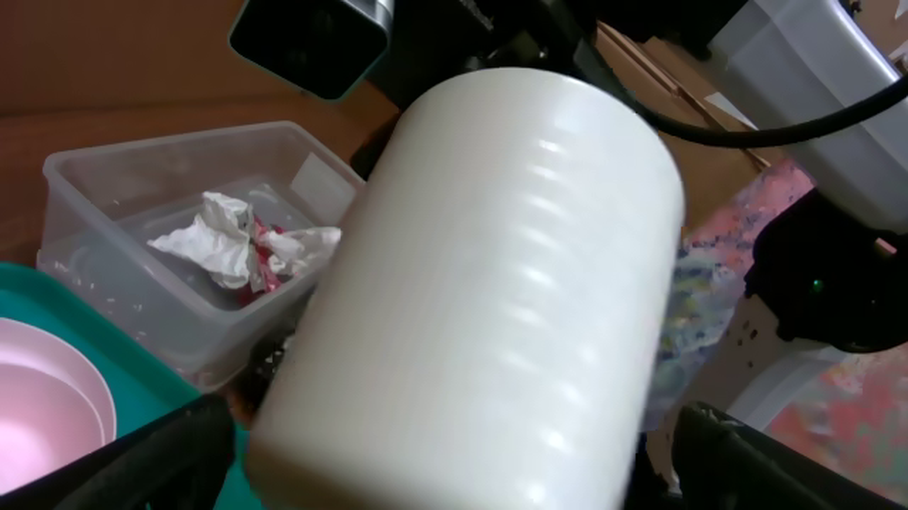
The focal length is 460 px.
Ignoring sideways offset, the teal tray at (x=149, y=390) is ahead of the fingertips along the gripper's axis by 20.5 cm.
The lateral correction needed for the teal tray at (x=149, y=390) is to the left.
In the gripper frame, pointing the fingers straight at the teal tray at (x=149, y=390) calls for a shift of 24.1 cm left and 18.1 cm down.
